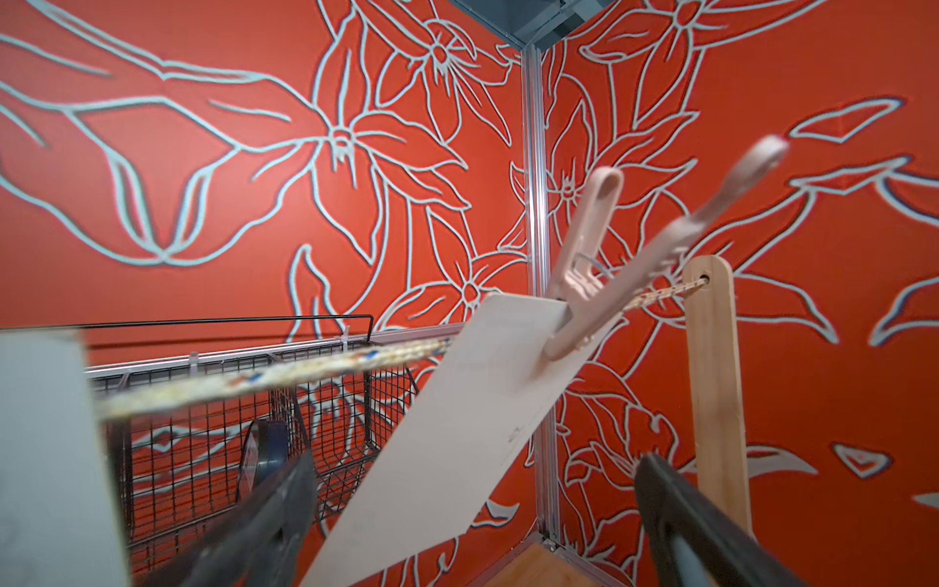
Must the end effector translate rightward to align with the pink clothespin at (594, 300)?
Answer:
Yep
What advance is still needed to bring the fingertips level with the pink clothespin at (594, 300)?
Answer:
About 26 millimetres along the axis.
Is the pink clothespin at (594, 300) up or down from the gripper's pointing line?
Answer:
The gripper should go up.
